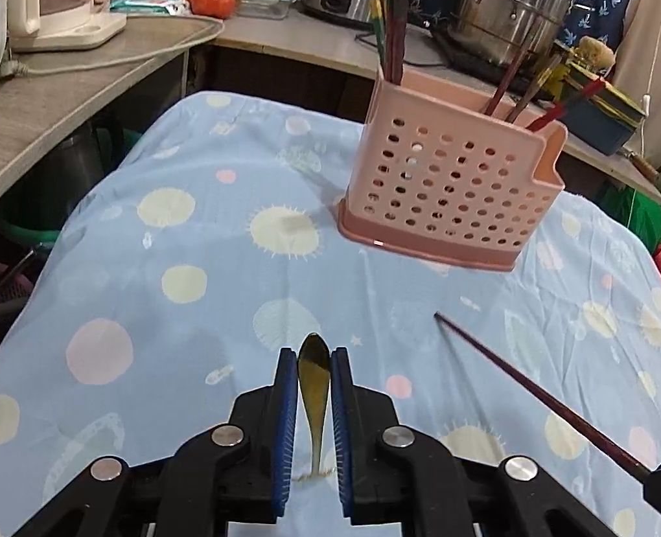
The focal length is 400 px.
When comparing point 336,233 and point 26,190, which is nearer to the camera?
point 336,233

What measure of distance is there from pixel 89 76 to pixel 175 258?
0.27m

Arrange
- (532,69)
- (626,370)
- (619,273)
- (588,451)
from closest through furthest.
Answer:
(588,451) < (626,370) < (619,273) < (532,69)

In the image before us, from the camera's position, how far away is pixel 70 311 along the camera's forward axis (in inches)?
9.22

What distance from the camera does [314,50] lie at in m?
0.65

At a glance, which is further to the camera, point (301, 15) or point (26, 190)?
point (301, 15)

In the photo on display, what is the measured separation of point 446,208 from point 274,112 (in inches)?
10.13

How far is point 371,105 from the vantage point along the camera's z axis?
12.06 inches

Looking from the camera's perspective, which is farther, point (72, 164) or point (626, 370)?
point (72, 164)

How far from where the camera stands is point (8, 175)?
234mm

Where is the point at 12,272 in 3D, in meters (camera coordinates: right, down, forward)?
(-0.438, 0.010, 0.423)

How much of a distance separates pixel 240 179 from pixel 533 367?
0.32 metres

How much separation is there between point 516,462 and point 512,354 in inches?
10.43

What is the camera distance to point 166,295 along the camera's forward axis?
0.27 metres

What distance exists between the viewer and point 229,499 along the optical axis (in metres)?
0.07

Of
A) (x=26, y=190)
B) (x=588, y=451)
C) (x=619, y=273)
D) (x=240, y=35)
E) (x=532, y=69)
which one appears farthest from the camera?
(x=532, y=69)

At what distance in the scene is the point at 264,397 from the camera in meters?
0.10

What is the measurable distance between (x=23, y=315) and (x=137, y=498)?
25.0 centimetres

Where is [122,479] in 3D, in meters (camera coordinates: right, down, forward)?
(-0.039, 0.041, 0.061)

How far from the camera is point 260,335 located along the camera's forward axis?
10.52 inches

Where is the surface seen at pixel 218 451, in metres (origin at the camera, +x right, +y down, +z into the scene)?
(-0.022, 0.037, 0.072)

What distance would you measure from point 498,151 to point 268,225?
202mm

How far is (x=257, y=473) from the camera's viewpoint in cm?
7.2
